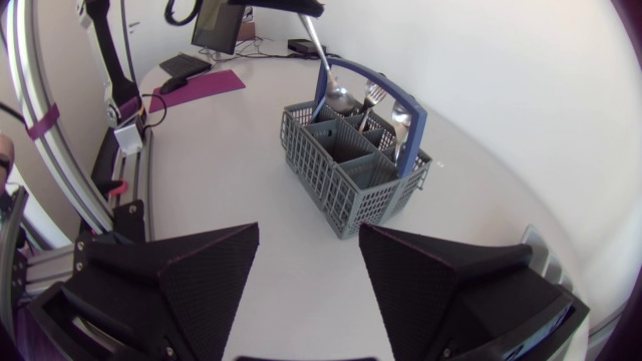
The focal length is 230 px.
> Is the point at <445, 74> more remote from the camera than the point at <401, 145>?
yep
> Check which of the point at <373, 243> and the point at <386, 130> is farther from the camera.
the point at <386, 130>
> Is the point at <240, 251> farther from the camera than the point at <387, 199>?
nope
